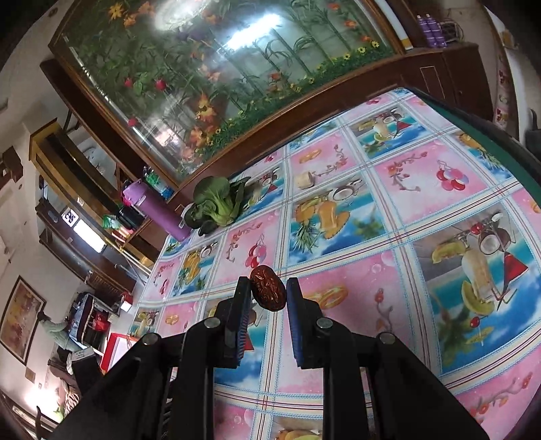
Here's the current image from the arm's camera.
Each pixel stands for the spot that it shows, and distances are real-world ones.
I want to know how far point x=319, y=330 is from point x=418, y=226.
Answer: 17 cm.
I want to know how far point x=215, y=168 is from point x=347, y=137.
Answer: 110 cm.
I want to know how far point x=342, y=76 is from point x=146, y=149.
Answer: 140 cm.
